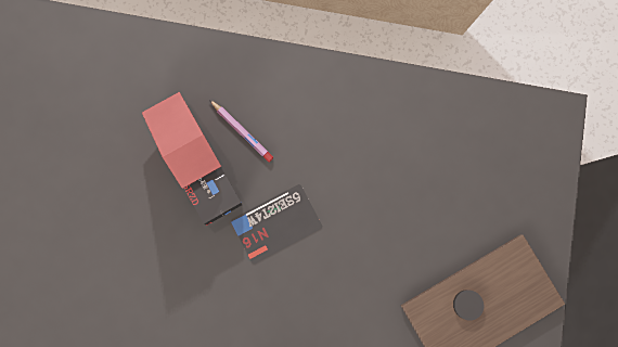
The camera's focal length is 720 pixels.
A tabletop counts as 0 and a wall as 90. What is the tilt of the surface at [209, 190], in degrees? 0
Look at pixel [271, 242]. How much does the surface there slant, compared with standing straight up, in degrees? 90
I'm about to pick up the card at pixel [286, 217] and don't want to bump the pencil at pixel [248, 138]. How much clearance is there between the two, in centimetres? 4
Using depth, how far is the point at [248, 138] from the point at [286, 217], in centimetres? 10
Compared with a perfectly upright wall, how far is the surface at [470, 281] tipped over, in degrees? 90
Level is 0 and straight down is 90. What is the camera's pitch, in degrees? 83
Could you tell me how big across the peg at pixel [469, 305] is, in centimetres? 3
